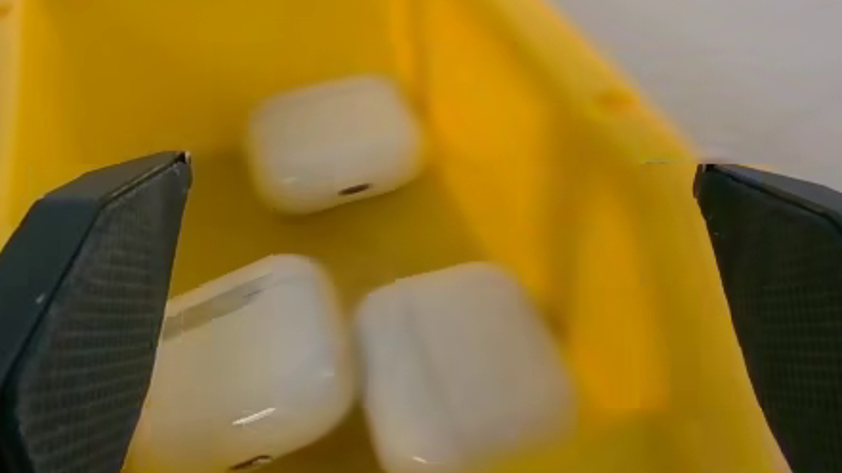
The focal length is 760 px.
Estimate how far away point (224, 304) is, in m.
0.173
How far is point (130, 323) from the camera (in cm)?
7.8
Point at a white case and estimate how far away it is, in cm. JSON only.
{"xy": [291, 395], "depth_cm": 15.7}
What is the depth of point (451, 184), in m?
0.230
